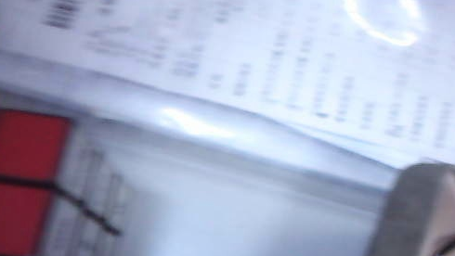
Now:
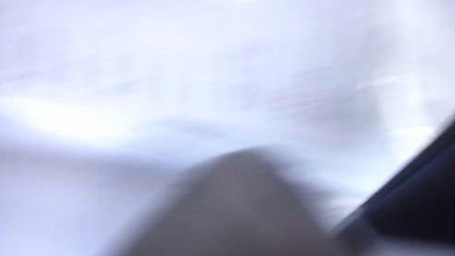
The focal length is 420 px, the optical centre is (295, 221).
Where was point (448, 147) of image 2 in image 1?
moved
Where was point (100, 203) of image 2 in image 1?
[345, 229]
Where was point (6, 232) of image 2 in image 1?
[271, 244]
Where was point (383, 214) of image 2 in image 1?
moved
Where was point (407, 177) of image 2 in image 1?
moved
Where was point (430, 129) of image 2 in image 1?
out of view
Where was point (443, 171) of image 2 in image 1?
out of view
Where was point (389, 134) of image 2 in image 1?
out of view
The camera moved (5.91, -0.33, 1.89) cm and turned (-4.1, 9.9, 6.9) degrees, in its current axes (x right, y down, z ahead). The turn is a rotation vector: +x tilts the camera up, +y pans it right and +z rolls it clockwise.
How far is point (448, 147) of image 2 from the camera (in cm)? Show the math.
Same point in image 1: it moved, so can't triangulate
Depth ≈ 10.6 cm
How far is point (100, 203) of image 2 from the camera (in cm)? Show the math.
Same point in image 1: (345, 229)
Lens distortion: small
With the camera's turn undone = (345, 229) rotated by (4.1, -9.9, -6.9) degrees = (271, 197)
Disparity in x = 271 - 100 = 171 px
Pixels from centre = 271 - 295 = -24 px
Depth = (focal length × move right - pixels from centre × move ahead) / disparity = (420 × 5.91 - (-24) × 1.89) / 171 = (2482.2 - (-45.36)) / 171 = 2527.56 / 171 = 14.8 cm
